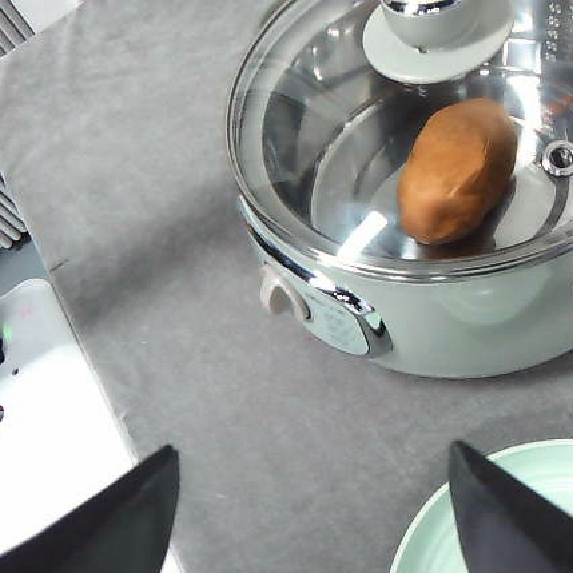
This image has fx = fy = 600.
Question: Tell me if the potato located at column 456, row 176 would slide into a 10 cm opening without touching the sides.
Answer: yes

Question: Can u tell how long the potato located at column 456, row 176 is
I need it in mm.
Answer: approximately 89 mm

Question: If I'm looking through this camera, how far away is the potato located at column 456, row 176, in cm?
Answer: approximately 32.7 cm

